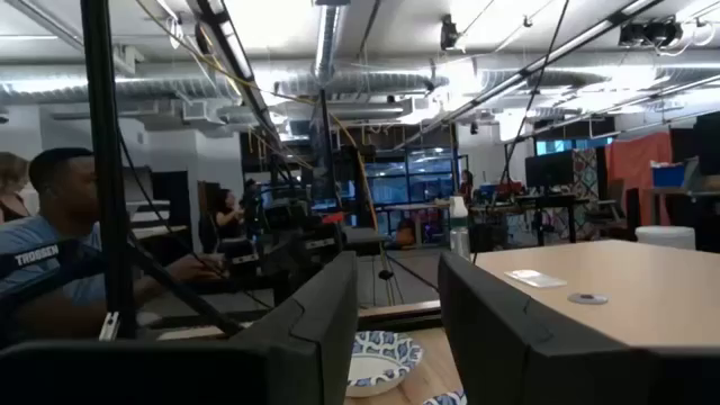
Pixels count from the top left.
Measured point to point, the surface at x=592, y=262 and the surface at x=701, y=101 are 630.1 cm apart.
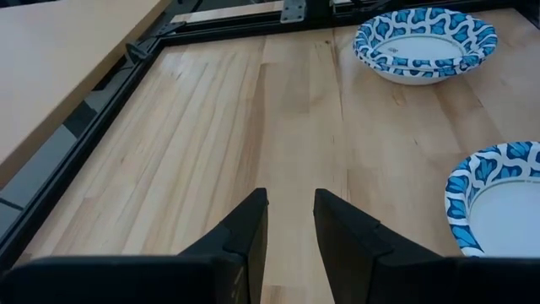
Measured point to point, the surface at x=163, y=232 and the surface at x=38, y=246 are 16.2 cm apart.
